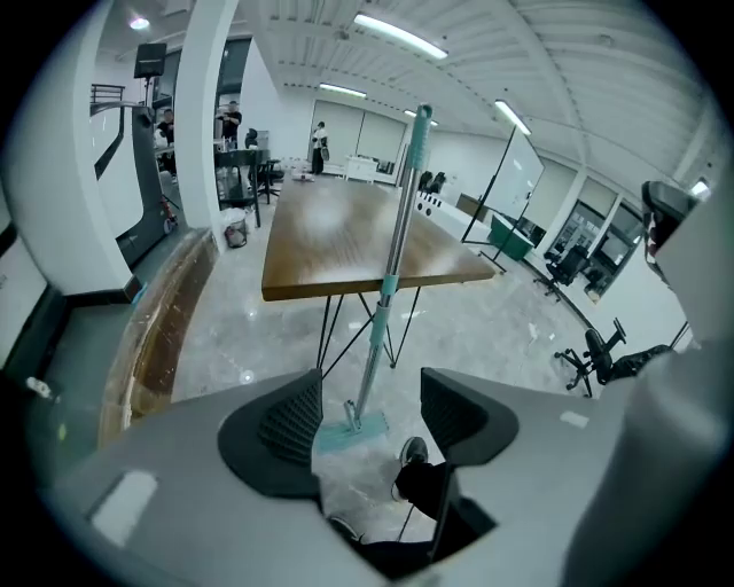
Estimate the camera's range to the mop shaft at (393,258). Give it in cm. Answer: 27.1 cm
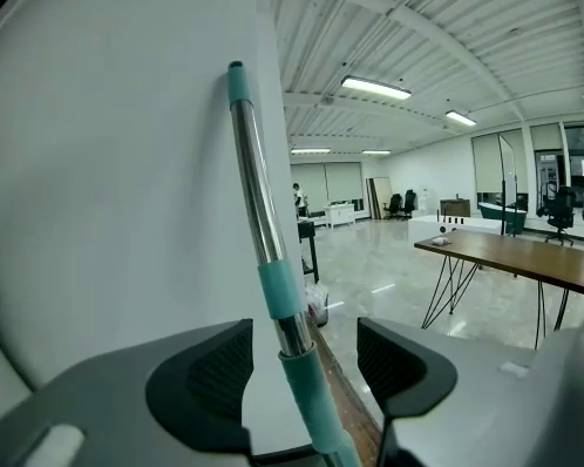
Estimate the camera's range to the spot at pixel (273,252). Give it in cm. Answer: 12.1 cm
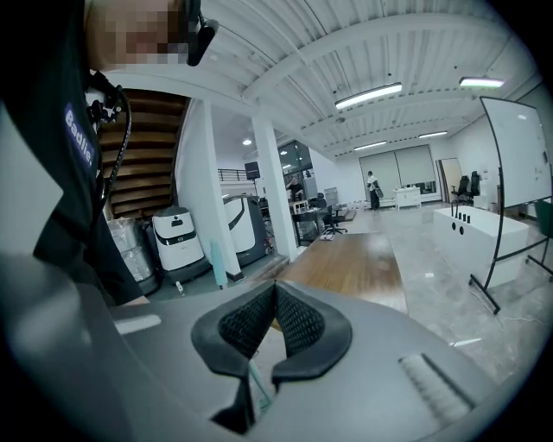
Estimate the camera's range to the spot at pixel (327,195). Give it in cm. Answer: 551.7 cm
